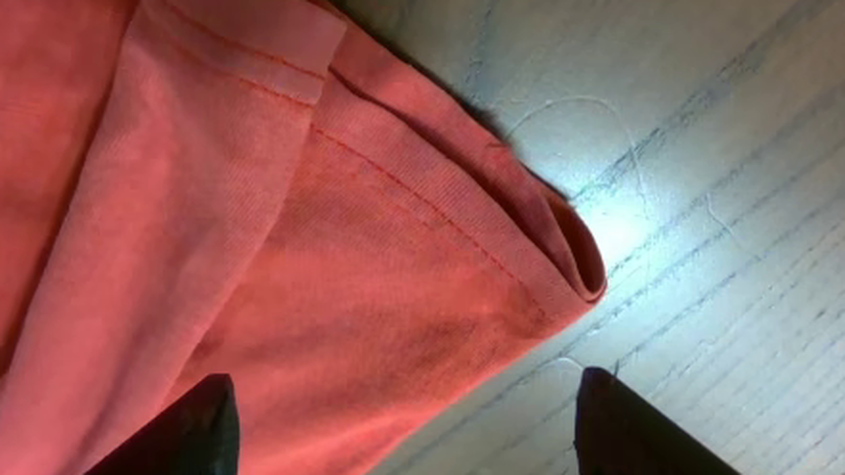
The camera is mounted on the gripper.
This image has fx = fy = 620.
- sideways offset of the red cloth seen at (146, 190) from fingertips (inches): left 2.3
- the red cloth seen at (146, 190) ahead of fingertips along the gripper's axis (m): 0.057
